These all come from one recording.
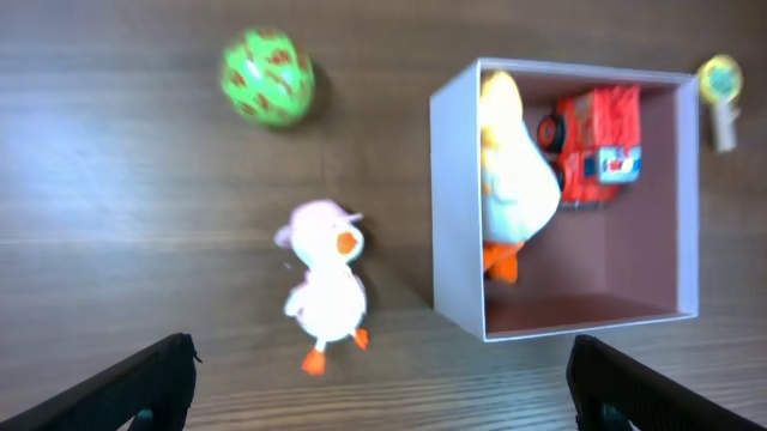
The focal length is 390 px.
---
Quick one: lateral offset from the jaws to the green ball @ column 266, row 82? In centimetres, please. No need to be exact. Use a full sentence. The left-right offset of the green ball @ column 266, row 82 with respect to the end effector is 8 cm left.
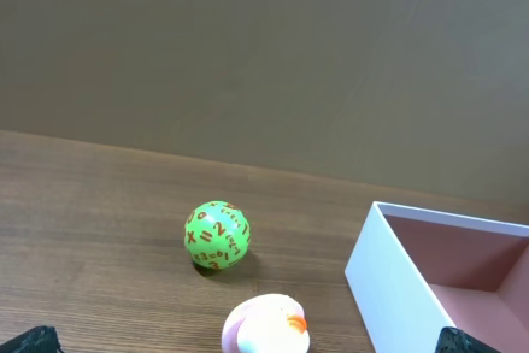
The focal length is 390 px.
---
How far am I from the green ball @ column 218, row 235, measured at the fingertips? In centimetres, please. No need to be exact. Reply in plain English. Straight-line range from the fingertips to the green ball @ column 218, row 235: 26 cm.
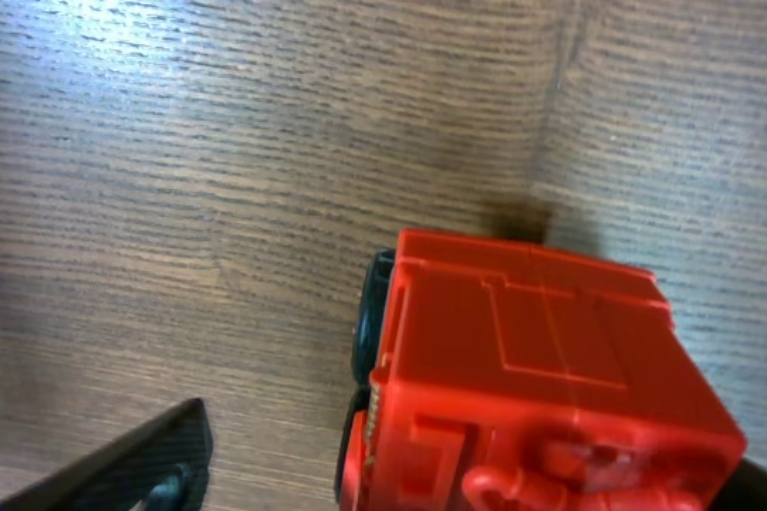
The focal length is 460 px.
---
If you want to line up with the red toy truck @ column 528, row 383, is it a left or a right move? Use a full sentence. Compared with the jaws, the red toy truck @ column 528, row 383 is off to the right.
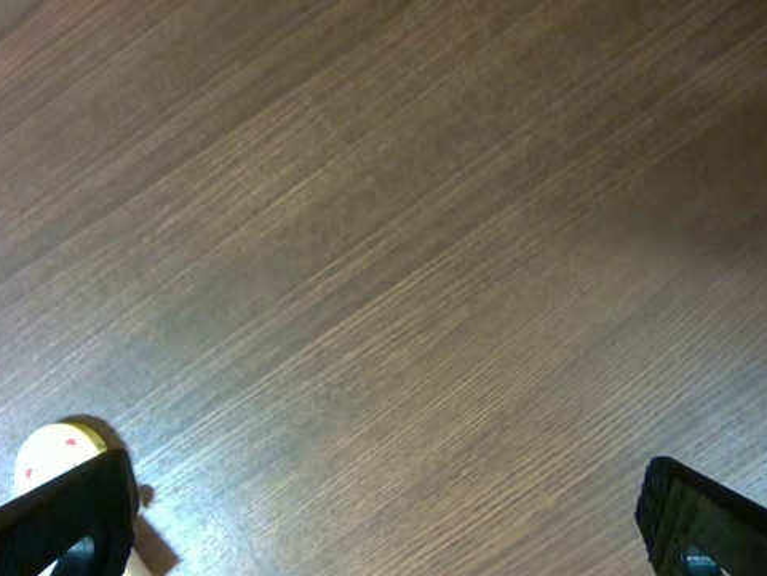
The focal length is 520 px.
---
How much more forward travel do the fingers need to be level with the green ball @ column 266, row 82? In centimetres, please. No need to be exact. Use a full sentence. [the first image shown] The green ball @ column 266, row 82 lies ahead of the gripper tips, along the gripper axis, by 20 cm.
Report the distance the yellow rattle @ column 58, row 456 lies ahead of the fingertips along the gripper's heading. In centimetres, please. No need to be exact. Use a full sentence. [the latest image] In the gripper's forward direction, the gap from the tips to the yellow rattle @ column 58, row 456 measures 14 cm.
